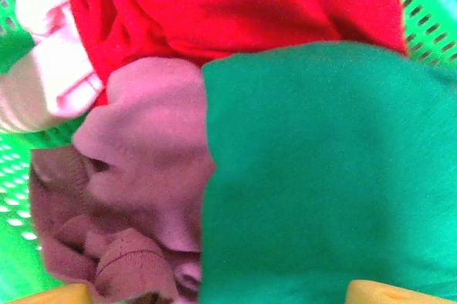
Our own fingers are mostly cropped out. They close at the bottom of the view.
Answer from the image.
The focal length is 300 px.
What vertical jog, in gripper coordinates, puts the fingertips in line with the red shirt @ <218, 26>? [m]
up 0.077 meters
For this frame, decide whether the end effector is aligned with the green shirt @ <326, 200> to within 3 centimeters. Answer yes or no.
no
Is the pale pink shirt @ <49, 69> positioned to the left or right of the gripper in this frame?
left
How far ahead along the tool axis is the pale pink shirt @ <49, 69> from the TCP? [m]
about 0.104 meters
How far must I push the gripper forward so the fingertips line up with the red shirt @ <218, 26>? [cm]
about 7.7 centimeters
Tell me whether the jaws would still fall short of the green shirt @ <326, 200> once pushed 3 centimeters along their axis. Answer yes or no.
no
